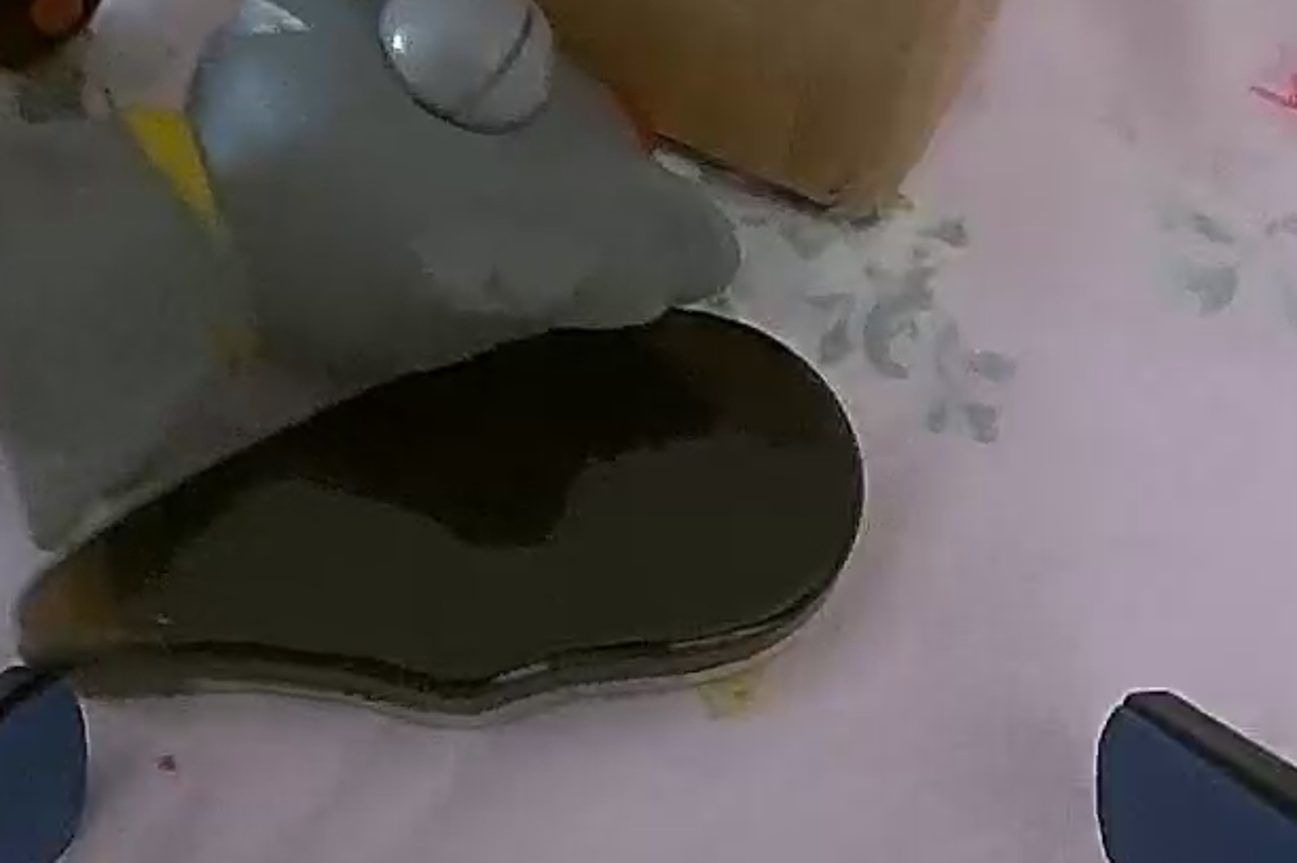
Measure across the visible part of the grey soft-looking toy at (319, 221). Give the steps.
Real span ~ 3.8 cm
Edge pixels: (238, 11), (382, 382)
Span in the image = sqrt((382 - 238)**2 + (382 - 11)**2) = 398 px
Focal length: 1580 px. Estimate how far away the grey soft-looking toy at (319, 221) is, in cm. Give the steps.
Depth = focal length * real span / span in the image = 1580 * 3.8 / 398 = 15.1 cm
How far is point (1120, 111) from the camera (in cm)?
20.3
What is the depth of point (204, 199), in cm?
14.2
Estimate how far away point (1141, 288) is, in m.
0.187
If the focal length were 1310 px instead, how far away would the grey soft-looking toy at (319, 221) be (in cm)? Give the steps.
Depth = focal length * real span / span in the image = 1310 * 3.8 / 398 = 12.5 cm
